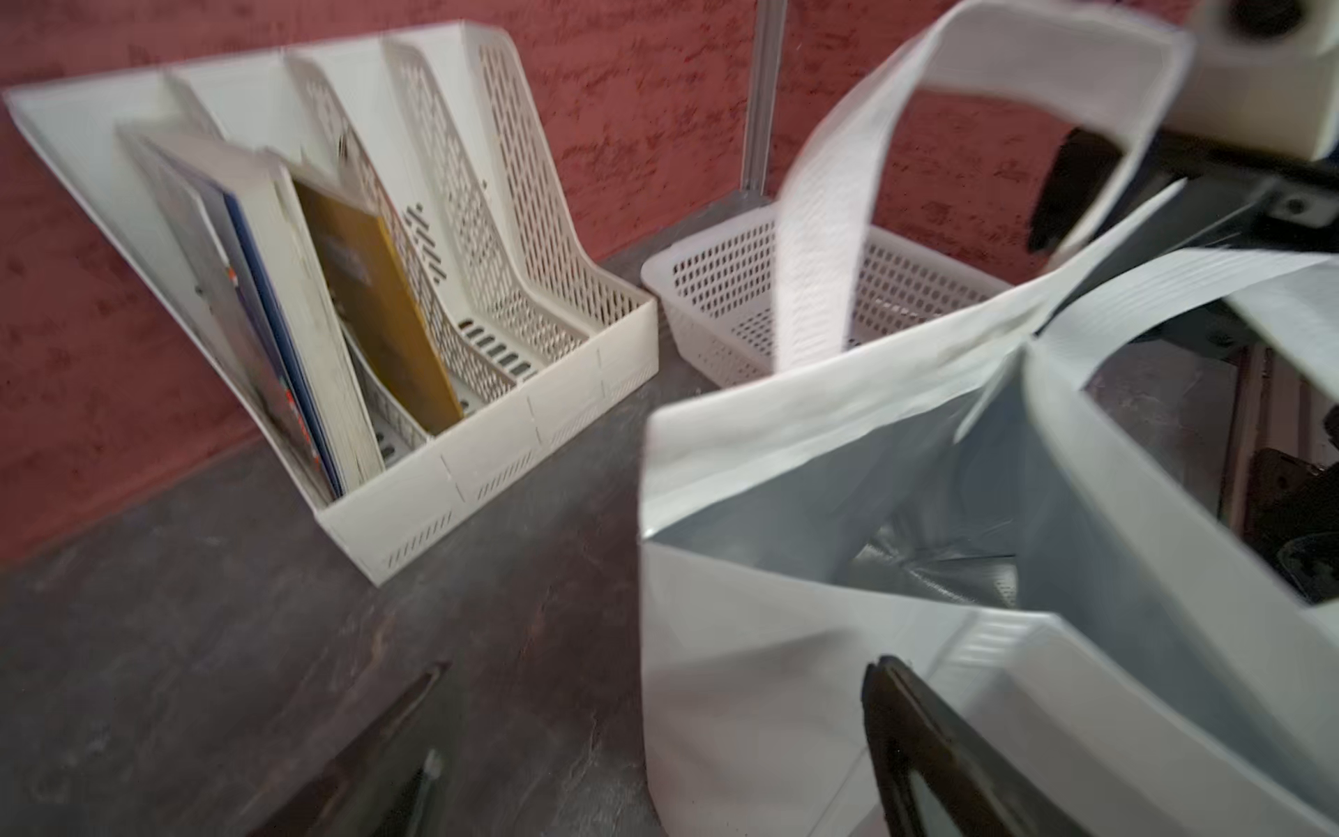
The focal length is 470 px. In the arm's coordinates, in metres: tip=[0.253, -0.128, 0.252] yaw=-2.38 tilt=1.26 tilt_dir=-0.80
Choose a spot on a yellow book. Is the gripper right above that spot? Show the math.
Yellow book: pixel (356, 251)
Spot straight below the gripper: below the picture
Error right in the picture ≈ -0.203 m
Error up in the picture ≈ 0.256 m
Picture right, in the arm's axes = (cos(yaw), sin(yaw)) = (cos(-2.38), sin(-2.38)) = (-0.724, -0.690)
Picture up, in the arm's axes = (-sin(yaw), cos(yaw)) = (0.690, -0.724)
Move = error right * picture right + error up * picture up = -0.203 * (-0.724, -0.690) + 0.256 * (0.690, -0.724) = (0.324, -0.045) m
Goal = tip + move = (0.253, -0.128) + (0.324, -0.045) = (0.577, -0.173) m
Length of the move = sqrt(0.324^2 + (-0.045)^2) = 0.327 m
Lined up (within 0.02 m)? 0.327 >= 0.02, so no
